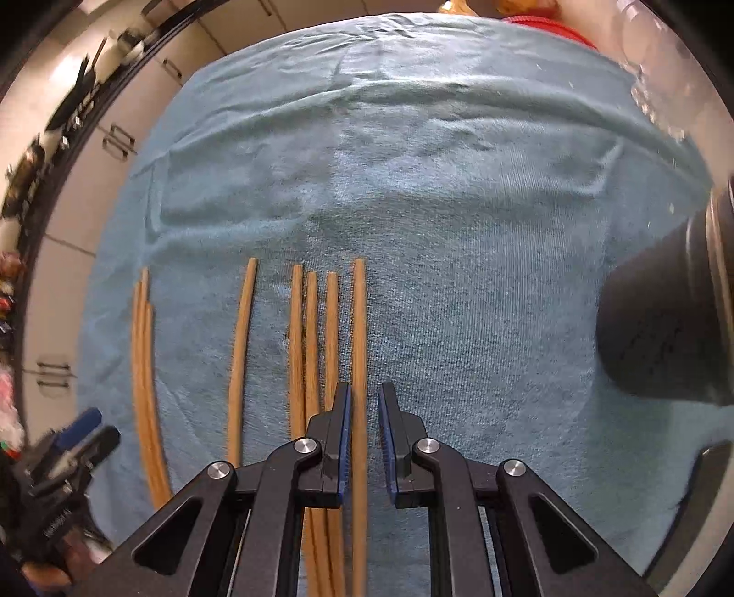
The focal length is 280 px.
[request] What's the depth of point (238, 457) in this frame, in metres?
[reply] 0.136 metres.
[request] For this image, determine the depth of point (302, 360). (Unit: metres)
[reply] 0.137 metres.
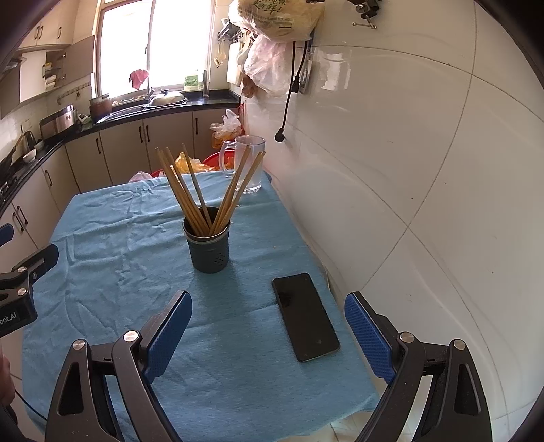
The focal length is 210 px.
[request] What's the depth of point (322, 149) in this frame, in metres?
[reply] 0.532 metres.
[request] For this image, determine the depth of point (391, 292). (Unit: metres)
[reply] 0.372 metres.
